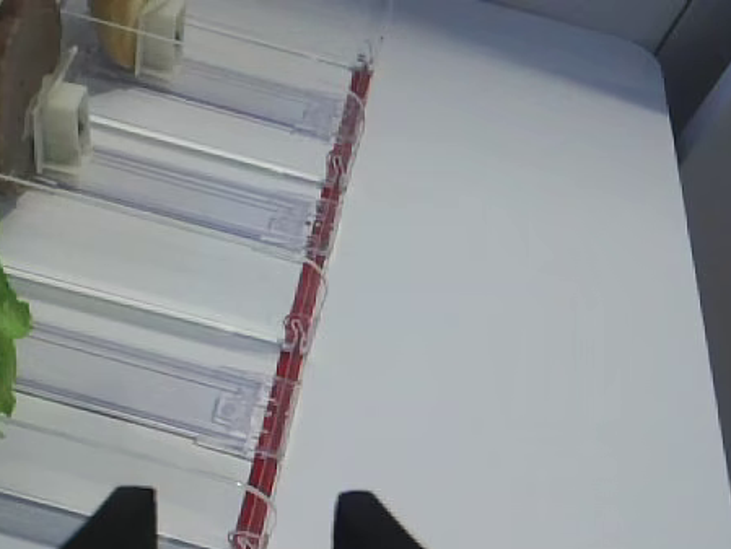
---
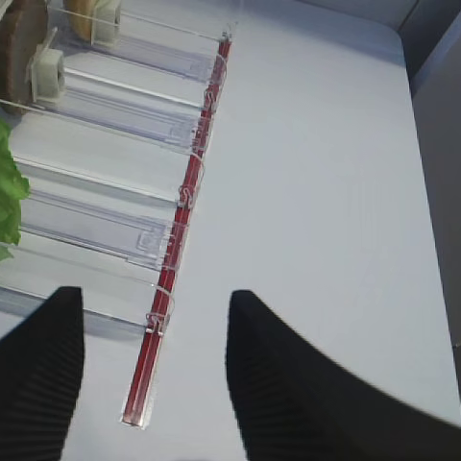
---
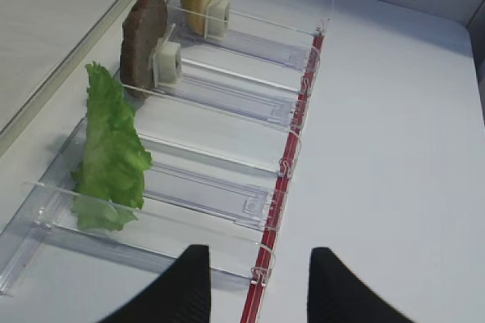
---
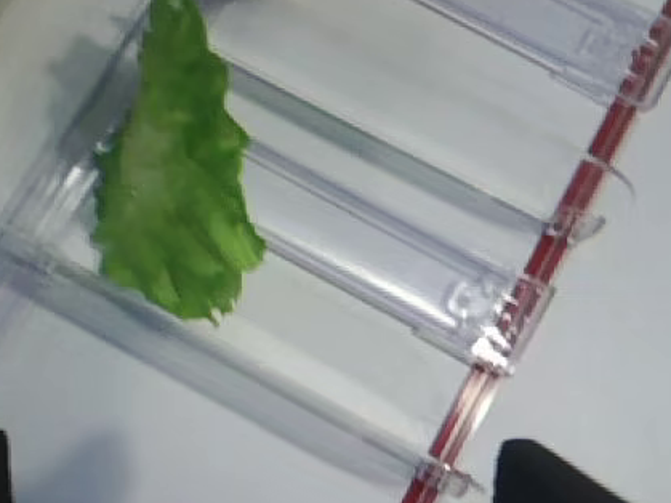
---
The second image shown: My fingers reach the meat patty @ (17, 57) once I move 10 centimetres left, 5 centimetres up and 24 centimetres forward.
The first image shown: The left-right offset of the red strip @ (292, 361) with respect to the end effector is 2 centimetres right.
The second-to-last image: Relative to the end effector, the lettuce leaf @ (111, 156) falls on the left.
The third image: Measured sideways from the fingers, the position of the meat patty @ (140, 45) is 10 centimetres left.
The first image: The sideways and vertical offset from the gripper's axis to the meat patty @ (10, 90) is 10 centimetres left and 5 centimetres up.
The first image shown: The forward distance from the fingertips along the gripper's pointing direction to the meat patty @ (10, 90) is 24 centimetres.
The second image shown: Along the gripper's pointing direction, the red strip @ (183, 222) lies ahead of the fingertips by 22 centimetres.
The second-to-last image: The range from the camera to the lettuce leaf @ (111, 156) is 26 centimetres.
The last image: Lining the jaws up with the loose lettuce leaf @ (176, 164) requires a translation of 2 centimetres left and 3 centimetres up.
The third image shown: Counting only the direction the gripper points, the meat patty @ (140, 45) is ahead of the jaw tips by 24 centimetres.
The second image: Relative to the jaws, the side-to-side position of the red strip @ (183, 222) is 2 centimetres right.
